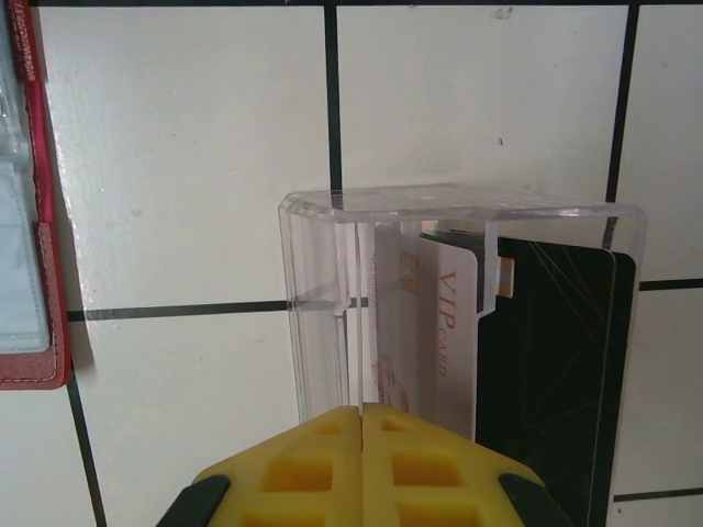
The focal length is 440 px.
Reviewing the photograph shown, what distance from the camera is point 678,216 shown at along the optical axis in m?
0.161

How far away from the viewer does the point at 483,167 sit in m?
0.151

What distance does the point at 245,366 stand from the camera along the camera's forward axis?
0.533ft

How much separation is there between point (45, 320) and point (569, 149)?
0.620ft

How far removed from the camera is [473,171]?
0.495ft

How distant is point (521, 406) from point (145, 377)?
0.130 m

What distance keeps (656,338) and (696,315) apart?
0.018 metres

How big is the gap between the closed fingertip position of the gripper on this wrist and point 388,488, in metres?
0.033

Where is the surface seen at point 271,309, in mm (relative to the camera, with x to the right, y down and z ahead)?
(-29, 15, 158)

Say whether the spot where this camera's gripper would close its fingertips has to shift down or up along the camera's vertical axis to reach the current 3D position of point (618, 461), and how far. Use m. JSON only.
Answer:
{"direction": "down", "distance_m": 0.050}

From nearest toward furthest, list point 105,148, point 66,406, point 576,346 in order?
point 576,346
point 105,148
point 66,406

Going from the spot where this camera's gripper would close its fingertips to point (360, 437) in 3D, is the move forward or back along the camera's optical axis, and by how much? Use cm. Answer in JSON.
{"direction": "back", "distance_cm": 1.9}

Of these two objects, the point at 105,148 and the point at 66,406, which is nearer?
the point at 105,148

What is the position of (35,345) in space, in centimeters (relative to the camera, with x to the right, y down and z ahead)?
(-10.7, 2.6, 14.5)

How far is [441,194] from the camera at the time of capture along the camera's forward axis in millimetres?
145

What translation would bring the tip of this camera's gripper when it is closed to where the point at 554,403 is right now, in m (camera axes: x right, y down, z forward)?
(0.049, 0.000, 0.016)

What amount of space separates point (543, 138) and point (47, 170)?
165 millimetres

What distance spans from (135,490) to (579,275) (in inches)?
7.06

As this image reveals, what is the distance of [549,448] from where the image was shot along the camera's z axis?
111 mm

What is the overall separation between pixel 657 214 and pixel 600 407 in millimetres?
98

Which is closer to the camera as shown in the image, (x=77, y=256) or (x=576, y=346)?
(x=576, y=346)

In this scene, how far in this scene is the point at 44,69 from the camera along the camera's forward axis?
0.132m

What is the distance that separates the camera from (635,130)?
0.152m

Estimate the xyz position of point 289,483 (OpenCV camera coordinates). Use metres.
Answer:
(-0.010, 0.036, 0.072)

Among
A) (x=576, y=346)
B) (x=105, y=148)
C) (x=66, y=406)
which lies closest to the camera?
(x=576, y=346)

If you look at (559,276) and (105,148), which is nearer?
(559,276)

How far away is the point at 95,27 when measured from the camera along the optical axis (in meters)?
0.131
